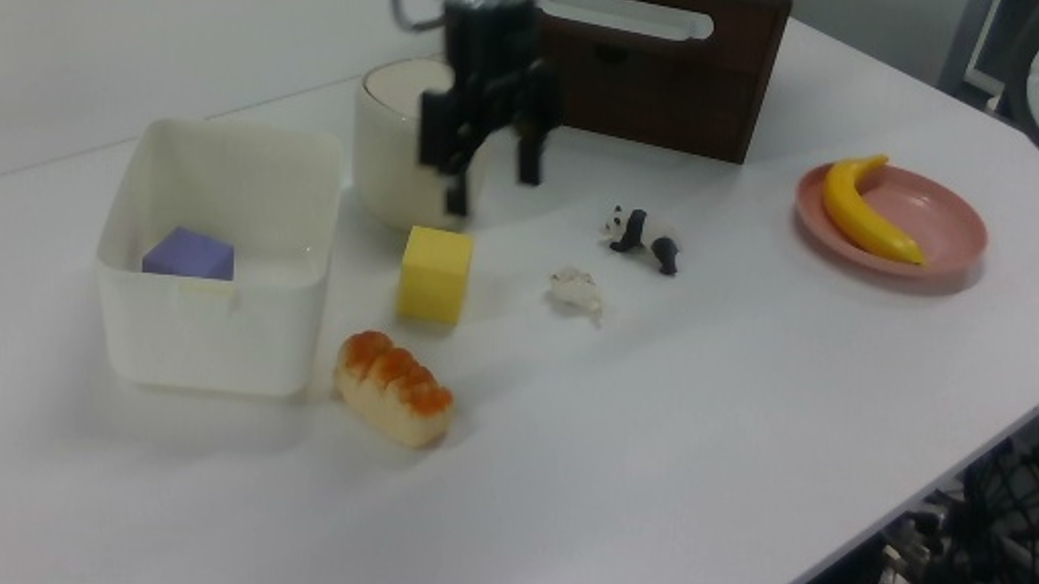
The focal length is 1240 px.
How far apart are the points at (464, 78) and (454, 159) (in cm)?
6.3
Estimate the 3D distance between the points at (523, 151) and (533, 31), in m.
0.125
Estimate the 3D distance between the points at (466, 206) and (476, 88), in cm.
9.3
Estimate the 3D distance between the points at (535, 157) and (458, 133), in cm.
9.3
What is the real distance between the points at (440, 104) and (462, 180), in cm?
6.8
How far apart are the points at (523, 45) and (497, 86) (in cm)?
4.3
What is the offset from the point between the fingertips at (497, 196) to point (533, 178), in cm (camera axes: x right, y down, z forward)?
3.3, -1.5, 2.4
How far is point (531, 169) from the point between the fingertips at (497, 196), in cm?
4.4
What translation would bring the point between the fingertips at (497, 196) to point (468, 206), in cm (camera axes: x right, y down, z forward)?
-2.6, 0.7, -4.0
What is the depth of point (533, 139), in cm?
102.8
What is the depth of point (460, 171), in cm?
96.6
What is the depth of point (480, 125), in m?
0.958
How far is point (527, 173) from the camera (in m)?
1.041
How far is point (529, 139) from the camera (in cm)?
103.1
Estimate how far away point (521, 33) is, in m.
0.941
